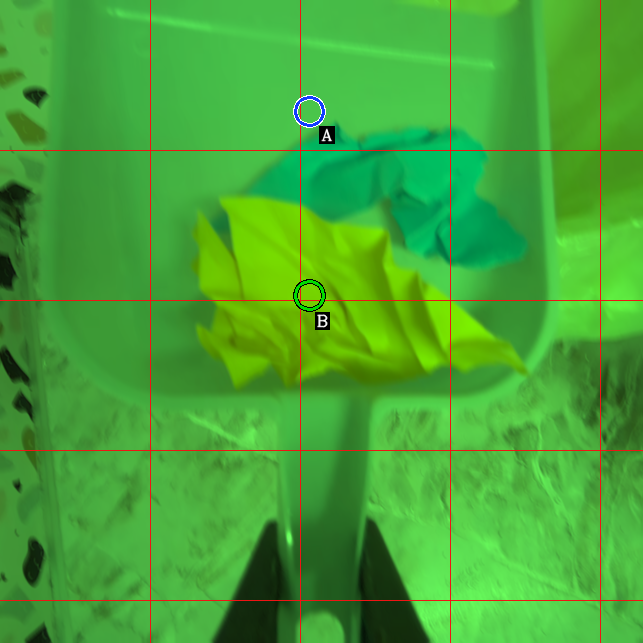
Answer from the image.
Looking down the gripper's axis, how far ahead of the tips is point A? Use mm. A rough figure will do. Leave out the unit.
71
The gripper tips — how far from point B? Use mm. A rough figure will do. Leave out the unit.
65
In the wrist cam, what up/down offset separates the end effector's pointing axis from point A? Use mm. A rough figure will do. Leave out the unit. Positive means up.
+97
